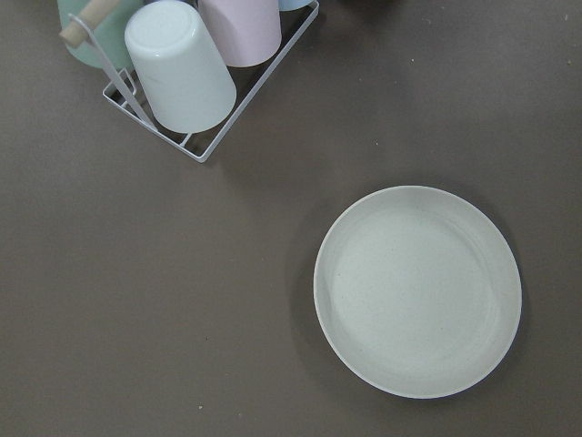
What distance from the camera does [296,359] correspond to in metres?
0.412

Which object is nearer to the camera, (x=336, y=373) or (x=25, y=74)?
(x=336, y=373)

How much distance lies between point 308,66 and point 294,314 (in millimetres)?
275

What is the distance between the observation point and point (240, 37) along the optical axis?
357 millimetres

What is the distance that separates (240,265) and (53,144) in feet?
0.793

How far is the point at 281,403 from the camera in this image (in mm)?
403

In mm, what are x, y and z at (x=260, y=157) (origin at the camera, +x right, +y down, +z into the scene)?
(-33, -69, 455)

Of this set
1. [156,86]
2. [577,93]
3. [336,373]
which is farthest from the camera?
[577,93]

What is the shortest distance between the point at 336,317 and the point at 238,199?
0.514ft

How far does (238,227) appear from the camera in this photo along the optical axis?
1.438ft

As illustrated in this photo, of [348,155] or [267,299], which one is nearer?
[267,299]

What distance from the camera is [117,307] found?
0.419 metres

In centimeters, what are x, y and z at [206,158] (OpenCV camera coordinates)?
(-9.0, -6.6, 45.1)

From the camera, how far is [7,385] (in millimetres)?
401

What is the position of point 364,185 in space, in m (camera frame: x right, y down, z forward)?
(0.078, -0.038, 0.452)

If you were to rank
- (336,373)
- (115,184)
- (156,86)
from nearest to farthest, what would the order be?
(156,86)
(336,373)
(115,184)

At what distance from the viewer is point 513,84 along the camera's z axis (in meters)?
0.477

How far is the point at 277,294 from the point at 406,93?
0.263 meters

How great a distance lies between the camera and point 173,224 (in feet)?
1.434

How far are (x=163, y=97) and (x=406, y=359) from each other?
0.325 metres

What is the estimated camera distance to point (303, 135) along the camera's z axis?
0.461 meters

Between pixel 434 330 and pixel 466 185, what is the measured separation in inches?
6.19
